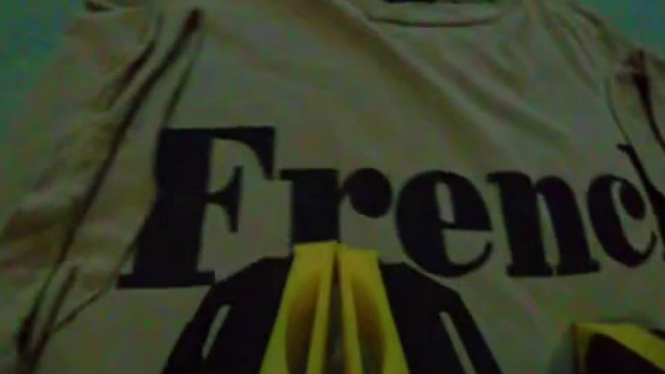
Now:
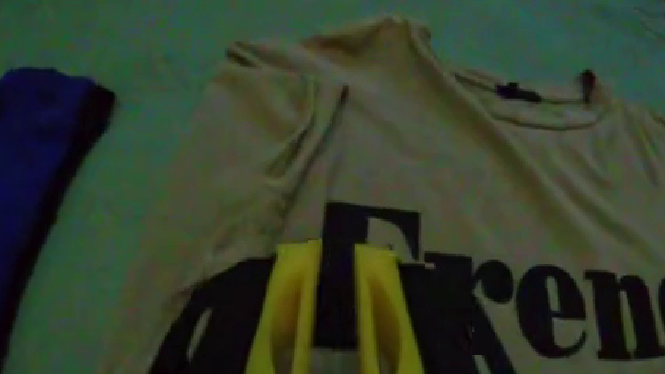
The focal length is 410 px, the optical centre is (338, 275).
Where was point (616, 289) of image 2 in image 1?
[530, 194]
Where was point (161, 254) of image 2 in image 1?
[1, 210]
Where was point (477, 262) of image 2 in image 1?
[344, 173]
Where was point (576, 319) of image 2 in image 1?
[478, 230]
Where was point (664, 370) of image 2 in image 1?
[600, 286]
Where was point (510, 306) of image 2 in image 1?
[388, 218]
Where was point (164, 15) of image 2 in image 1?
out of view
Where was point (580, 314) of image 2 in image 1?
[484, 224]
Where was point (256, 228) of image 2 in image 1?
[77, 163]
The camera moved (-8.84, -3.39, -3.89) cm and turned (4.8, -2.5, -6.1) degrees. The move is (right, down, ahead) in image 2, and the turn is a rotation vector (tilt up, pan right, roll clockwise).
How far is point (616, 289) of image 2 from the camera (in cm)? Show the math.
In image 1: (530, 194)
Lens distortion: too large to triangulate
Depth by eye ≈ 31.9 cm
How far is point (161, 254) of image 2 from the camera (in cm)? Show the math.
In image 1: (1, 210)
Lens distortion: too large to triangulate
Depth by eye ≈ 27.3 cm
